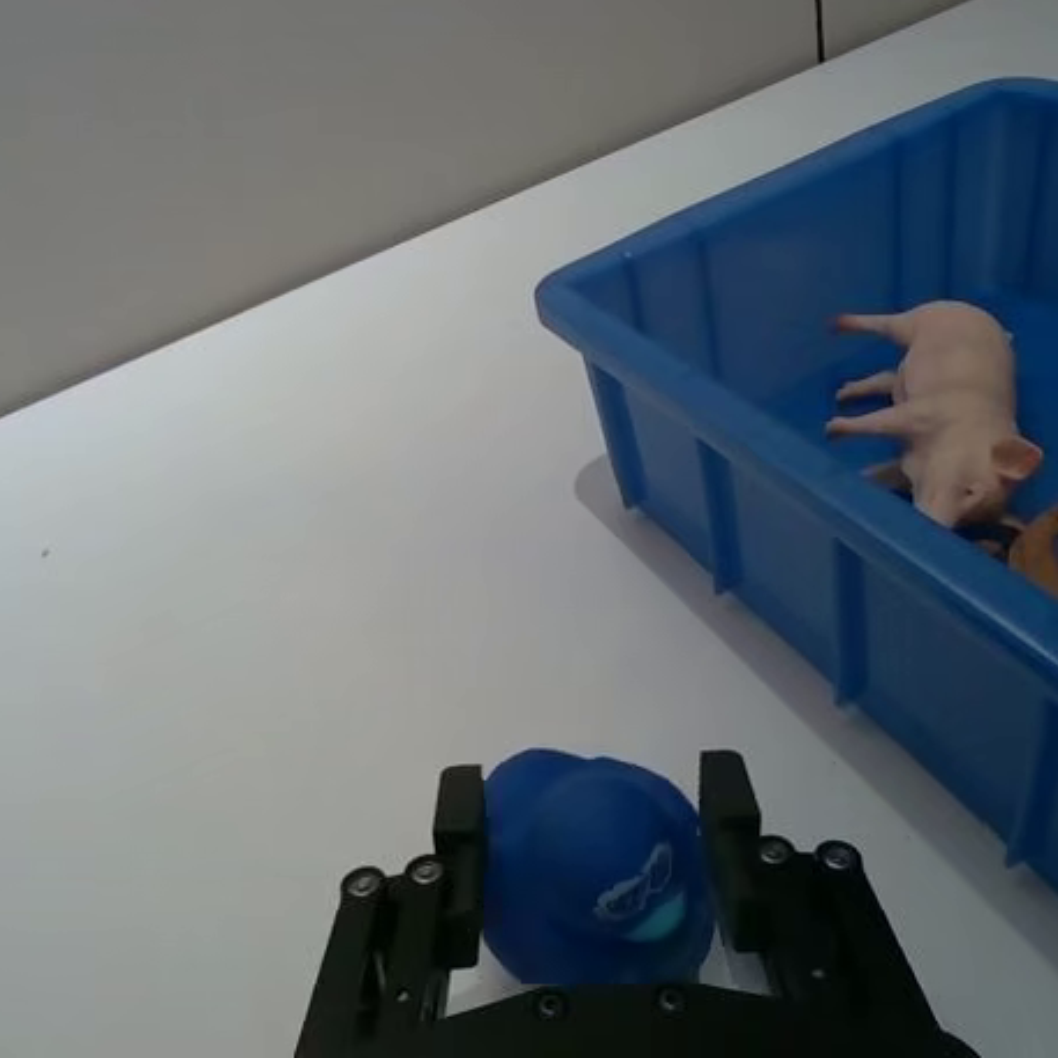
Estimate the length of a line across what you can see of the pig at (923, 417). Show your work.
Real size ≈ 4.5 cm
Endpoints: (827, 433), (1012, 404)
Size in the image = sqrt((1012 - 827)^2 + (433 - 404)^2) = 187 px
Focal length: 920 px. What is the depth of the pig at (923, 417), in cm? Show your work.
Depth = focal length * real size / size in the image = 920 * 4.5 / 187 = 22.1 cm
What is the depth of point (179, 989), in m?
0.175
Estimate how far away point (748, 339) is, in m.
0.266
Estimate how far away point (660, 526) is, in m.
0.259
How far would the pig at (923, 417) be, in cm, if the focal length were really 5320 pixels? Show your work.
Depth = focal length * real size / size in the image = 5320 * 4.5 / 187 = 128.0 cm
